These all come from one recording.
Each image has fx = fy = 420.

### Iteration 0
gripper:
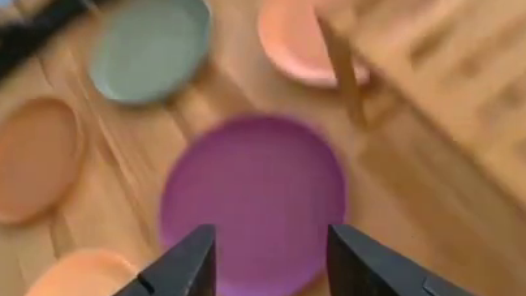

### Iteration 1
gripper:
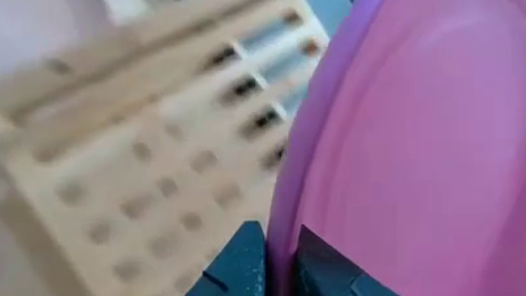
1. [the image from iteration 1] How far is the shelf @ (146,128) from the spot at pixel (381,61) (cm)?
18
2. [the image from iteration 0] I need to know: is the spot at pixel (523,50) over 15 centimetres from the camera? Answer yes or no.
Yes.
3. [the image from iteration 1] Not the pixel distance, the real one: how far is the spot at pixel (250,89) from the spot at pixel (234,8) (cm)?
6
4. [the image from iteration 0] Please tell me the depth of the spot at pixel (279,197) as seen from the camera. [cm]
43
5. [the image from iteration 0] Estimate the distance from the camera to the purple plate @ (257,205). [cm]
44
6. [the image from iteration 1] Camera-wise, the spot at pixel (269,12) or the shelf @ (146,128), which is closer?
shelf @ (146,128)
